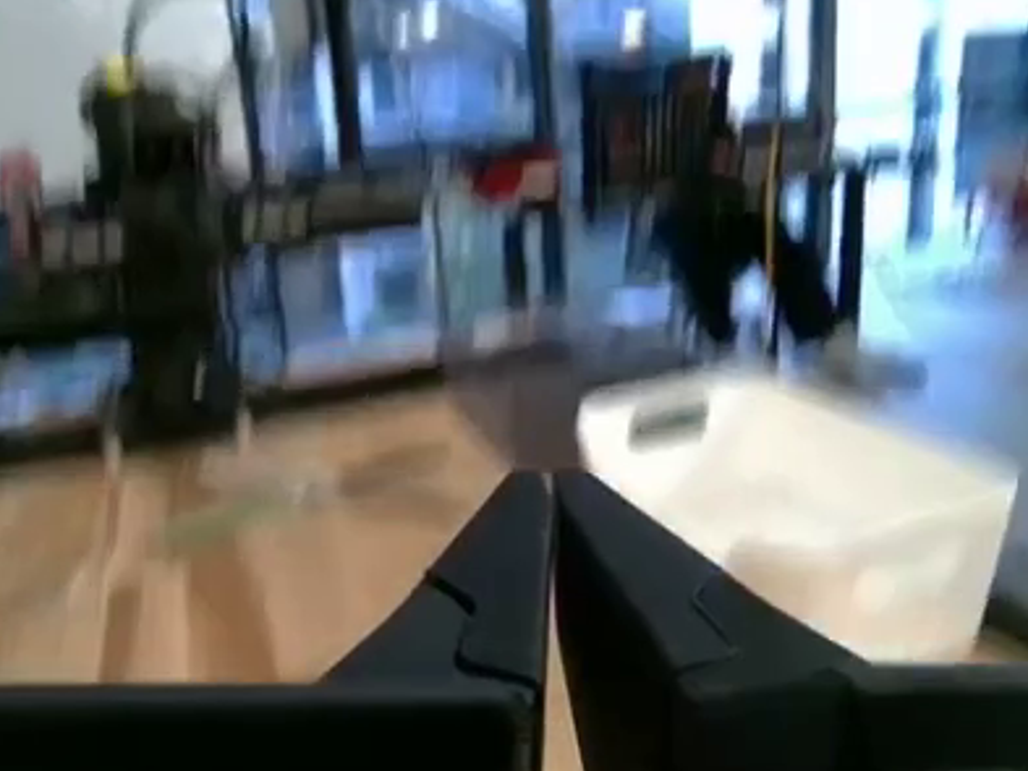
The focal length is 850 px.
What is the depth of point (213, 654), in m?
0.436
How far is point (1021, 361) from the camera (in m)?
3.023
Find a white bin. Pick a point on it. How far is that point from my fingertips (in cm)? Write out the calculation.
Where the fingertips would meet: pixel (553, 503), depth ≈ 10.9 cm
White bin: pixel (752, 435), depth ≈ 52.5 cm
Forward = object depth - fingertip depth = 52.5 - 10.9 = 41.6 cm
Right of the fingertips ≈ 16.4 cm
Down from the fingertips ≈ 2.9 cm
Distance = sqrt(forward^2 + right^2 + down^2) = sqrt(41.6^2 + 16.4^2 + 2.9^2) = 44.8 cm
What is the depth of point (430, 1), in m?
3.518
